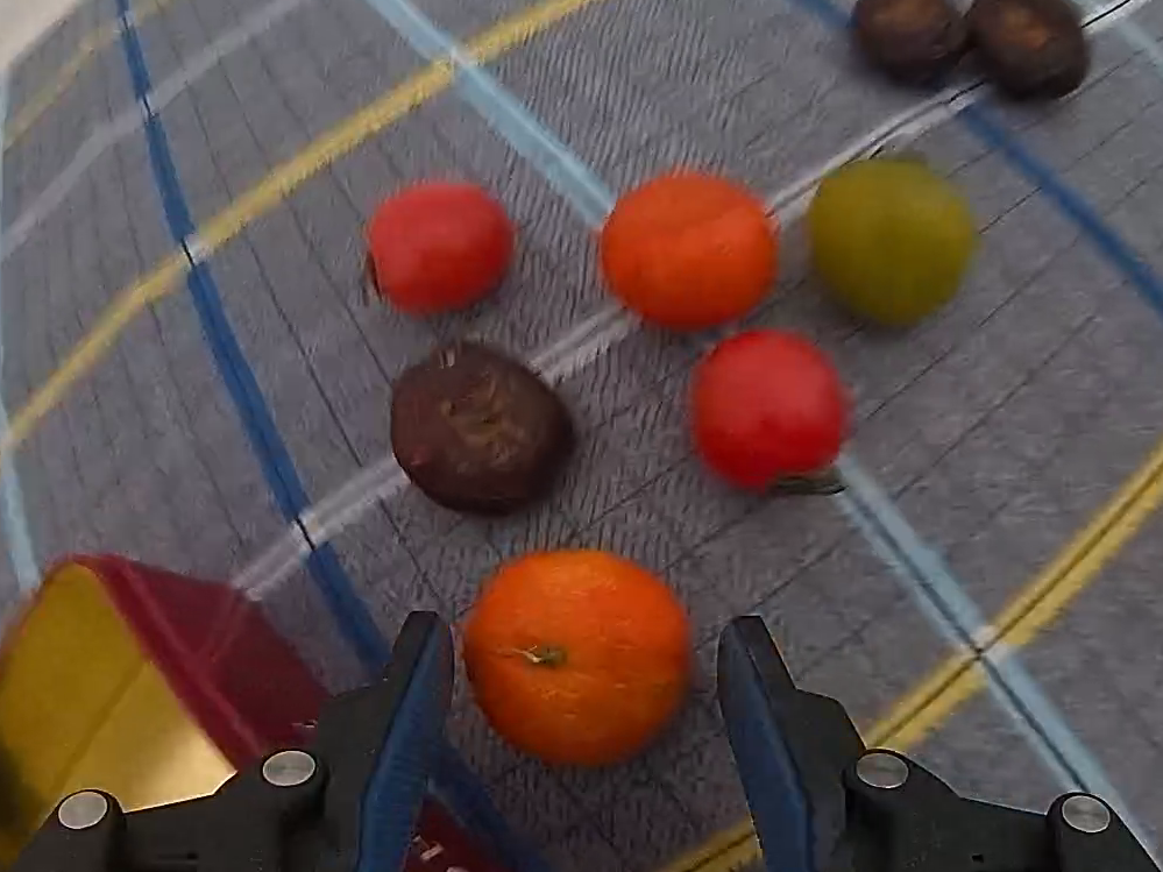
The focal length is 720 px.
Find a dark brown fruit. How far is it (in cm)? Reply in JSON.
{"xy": [481, 424], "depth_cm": 13.7}
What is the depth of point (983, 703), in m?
0.123
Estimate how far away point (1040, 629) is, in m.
0.125
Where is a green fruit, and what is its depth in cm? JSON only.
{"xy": [891, 238], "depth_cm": 12.7}
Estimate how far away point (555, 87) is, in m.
0.192
